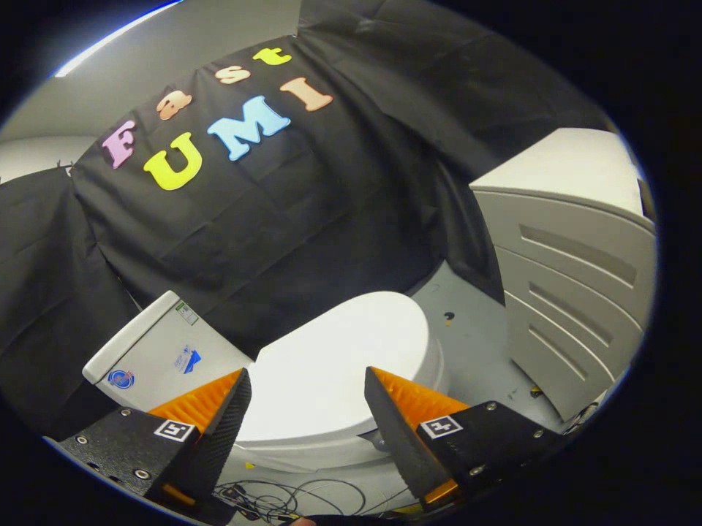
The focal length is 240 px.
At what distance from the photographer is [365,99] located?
91.5cm

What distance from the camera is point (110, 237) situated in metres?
0.757

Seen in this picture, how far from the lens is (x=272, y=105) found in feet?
2.963

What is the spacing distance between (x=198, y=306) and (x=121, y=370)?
807 millimetres

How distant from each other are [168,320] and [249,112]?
3.749 feet

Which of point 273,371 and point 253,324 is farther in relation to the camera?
point 253,324

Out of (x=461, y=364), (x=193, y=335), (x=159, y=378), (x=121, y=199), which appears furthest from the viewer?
(x=121, y=199)

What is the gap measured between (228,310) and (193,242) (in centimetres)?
40.9

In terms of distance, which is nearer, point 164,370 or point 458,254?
point 164,370

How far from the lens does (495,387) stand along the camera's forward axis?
457 millimetres

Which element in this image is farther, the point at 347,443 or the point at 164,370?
the point at 164,370

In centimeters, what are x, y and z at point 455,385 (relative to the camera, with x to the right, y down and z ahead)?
(31.0, 38.0, 54.2)

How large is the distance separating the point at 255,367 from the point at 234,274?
0.662m

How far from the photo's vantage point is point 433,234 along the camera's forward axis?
112.3 centimetres

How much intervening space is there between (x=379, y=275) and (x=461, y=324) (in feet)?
1.560

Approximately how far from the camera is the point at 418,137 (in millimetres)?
896

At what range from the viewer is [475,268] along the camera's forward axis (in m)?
0.967

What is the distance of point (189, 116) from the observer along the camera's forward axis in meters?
0.836

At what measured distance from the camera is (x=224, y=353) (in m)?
0.471

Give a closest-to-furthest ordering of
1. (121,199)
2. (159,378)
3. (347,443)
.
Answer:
(347,443) < (159,378) < (121,199)

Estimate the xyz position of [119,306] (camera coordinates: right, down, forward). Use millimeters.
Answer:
(-1043, 221, 692)

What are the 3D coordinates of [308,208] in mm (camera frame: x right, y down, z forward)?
(-175, -271, 1000)

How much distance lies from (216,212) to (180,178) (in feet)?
1.013
